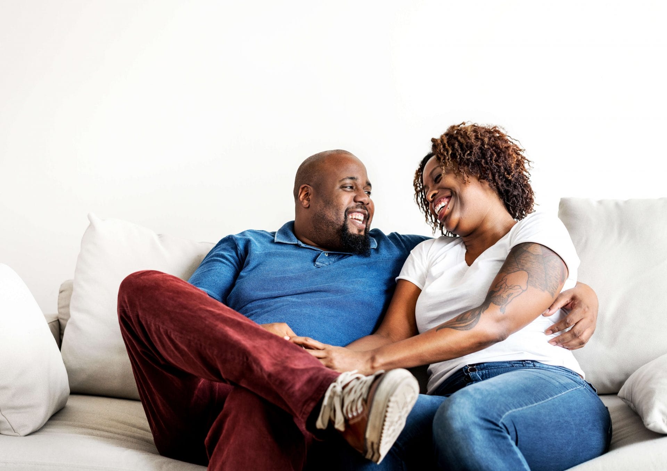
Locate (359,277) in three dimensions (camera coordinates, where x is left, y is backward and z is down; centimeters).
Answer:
(-8, -171, 14)

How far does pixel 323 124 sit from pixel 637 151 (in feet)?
4.31

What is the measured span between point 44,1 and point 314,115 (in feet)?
4.51

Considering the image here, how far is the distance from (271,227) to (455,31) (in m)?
1.16

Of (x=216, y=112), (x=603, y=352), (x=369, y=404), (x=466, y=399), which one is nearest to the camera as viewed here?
(x=369, y=404)

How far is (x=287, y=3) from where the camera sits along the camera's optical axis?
7.91 feet

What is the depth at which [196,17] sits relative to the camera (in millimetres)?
2438

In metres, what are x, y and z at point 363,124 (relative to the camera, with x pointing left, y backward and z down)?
(-0.13, -2.34, -0.48)

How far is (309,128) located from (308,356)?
1.52 m

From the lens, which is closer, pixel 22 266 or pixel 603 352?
pixel 603 352

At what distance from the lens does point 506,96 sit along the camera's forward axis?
89.7 inches

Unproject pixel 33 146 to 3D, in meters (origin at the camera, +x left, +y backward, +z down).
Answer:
(1.36, -2.44, -0.40)

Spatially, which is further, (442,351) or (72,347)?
(72,347)

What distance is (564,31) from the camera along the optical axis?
7.43ft

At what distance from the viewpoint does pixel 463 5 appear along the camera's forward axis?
232 centimetres

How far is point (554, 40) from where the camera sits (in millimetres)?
2270

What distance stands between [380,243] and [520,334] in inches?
25.8

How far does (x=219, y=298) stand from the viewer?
170 centimetres

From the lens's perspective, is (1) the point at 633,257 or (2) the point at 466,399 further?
(1) the point at 633,257

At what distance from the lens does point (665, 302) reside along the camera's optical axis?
5.13ft

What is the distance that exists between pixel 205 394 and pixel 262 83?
155cm

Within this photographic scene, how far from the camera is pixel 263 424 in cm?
103

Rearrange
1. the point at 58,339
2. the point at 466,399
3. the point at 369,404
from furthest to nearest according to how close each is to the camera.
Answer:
the point at 58,339 > the point at 466,399 > the point at 369,404
